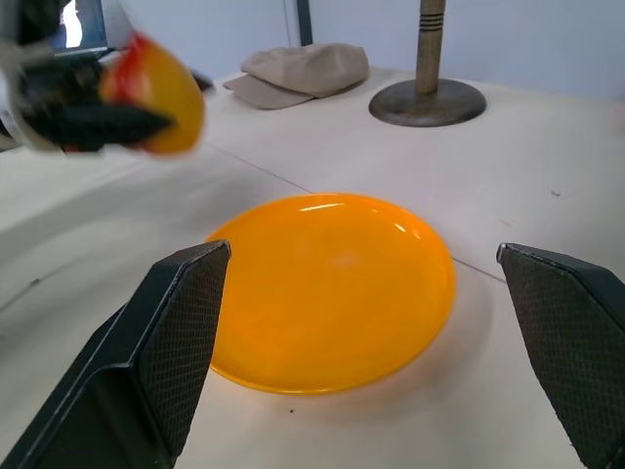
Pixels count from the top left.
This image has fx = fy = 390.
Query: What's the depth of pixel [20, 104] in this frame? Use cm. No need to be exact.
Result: 25
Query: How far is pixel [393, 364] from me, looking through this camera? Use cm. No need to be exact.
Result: 22
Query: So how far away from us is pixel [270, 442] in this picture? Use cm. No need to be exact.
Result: 21
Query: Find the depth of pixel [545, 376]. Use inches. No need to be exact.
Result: 3
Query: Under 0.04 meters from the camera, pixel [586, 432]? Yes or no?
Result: no
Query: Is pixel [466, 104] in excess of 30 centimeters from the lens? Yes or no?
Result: yes
